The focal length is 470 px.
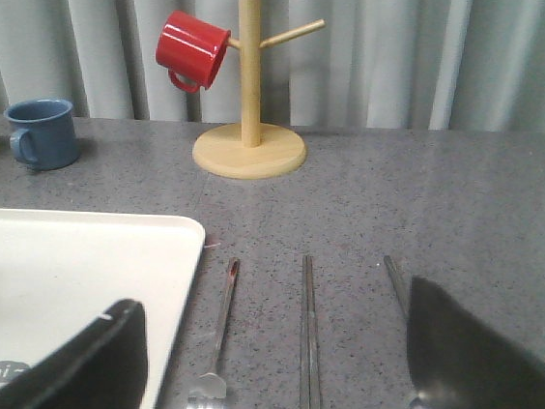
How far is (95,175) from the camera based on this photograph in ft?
1.868

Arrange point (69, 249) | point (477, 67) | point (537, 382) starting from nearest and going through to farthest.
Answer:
point (537, 382) < point (69, 249) < point (477, 67)

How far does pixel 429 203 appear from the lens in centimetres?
52.7

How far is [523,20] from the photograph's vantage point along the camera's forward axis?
24.49 inches

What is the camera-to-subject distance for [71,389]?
0.254 feet

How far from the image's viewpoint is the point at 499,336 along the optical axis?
0.090 meters

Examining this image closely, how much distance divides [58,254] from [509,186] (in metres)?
0.495

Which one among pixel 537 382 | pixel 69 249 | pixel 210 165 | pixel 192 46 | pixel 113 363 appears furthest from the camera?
pixel 210 165

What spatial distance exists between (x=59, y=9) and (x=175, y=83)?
24.6 cm

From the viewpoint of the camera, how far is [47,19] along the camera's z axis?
27.23 inches

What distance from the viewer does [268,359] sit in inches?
13.61

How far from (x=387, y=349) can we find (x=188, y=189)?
29.2cm

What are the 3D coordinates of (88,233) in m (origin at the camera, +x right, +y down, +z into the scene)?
(-0.181, 0.028, 0.469)

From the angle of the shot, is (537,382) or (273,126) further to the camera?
(273,126)

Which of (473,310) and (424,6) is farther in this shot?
(424,6)

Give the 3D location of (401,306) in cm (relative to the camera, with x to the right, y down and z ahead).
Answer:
(10.6, 8.3, 39.3)

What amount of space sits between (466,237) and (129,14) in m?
0.539

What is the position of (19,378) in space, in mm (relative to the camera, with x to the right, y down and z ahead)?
(-42, 29, 80)

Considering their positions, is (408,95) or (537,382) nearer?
(537,382)

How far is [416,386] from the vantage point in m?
0.112

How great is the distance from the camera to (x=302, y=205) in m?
0.521

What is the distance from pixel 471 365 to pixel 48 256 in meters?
0.427

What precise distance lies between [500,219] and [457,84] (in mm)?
263
